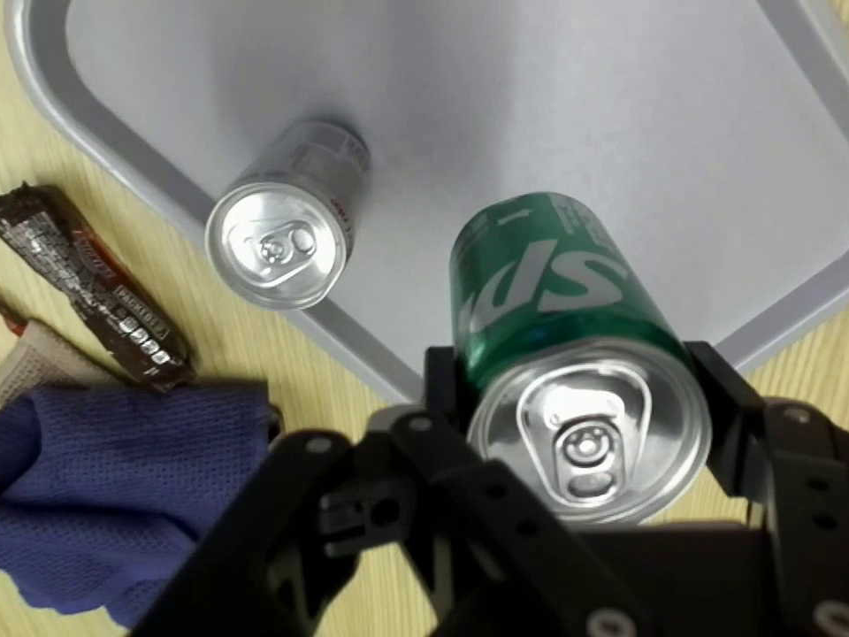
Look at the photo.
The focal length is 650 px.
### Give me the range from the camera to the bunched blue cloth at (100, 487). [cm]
37 centimetres

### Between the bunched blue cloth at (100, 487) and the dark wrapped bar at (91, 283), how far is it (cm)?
12 centimetres

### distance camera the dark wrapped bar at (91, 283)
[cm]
34 centimetres

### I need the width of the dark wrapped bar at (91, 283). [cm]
3 centimetres

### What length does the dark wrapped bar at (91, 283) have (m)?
0.13 metres

